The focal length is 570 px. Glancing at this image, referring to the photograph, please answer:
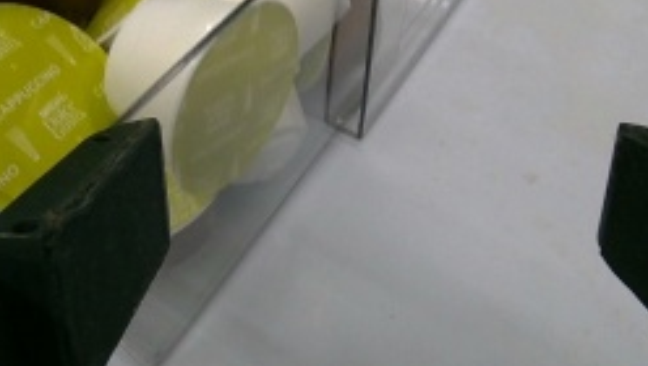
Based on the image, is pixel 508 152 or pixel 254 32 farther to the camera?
pixel 508 152

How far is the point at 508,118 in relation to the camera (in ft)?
0.789

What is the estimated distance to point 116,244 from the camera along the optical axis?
8.0 cm

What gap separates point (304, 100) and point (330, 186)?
4.6 cm

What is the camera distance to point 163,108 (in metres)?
0.116

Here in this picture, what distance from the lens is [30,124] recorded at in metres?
0.131

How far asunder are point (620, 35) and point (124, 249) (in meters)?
0.274

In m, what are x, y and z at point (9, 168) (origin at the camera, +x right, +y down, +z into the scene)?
(-0.069, -0.003, 0.126)

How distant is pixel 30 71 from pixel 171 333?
88 mm

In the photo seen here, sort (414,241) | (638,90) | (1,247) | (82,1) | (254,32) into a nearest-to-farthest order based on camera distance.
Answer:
(1,247), (254,32), (82,1), (414,241), (638,90)

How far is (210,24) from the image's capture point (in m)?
0.127

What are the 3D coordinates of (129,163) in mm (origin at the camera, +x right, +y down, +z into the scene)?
(-28, -3, 82)

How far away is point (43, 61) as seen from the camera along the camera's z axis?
0.137m

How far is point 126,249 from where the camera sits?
8.3 centimetres

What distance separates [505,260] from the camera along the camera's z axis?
20.3 centimetres

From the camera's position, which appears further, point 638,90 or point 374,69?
point 638,90

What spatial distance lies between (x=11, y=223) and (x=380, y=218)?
0.509 ft

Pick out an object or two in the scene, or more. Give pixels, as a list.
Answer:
- clear wall [215,252]
